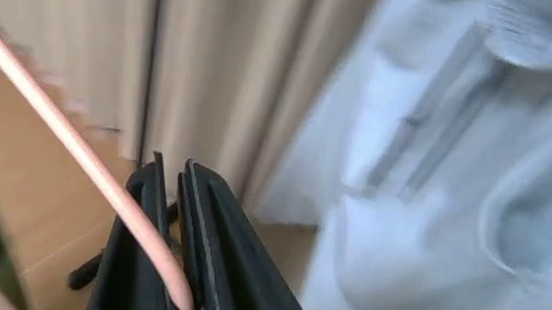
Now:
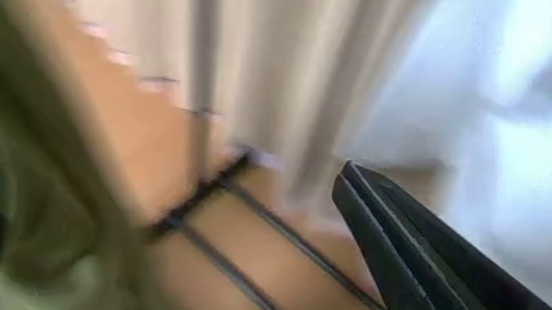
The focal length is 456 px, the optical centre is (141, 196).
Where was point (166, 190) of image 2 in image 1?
[105, 230]
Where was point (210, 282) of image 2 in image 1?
out of view
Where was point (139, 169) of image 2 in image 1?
[83, 209]
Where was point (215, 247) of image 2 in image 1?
hidden
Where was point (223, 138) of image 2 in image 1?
hidden
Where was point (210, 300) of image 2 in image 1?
out of view
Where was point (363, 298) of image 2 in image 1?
out of view
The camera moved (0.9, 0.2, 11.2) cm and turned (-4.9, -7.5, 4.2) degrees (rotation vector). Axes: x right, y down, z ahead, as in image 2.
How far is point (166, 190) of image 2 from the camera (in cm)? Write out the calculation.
Match in image 1: (105, 230)
Lens distortion: small
Corrected for the turn = (105, 230) rotated by (4.9, 7.5, -4.2) degrees = (166, 191)
Disparity in y = 191 - 190 = 1 px, too small to triangulate
Estimated depth ≈ 110.2 cm
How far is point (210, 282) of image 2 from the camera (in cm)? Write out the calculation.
Match in image 1: out of view, so can't triangulate
Estimated depth ≈ 96.7 cm
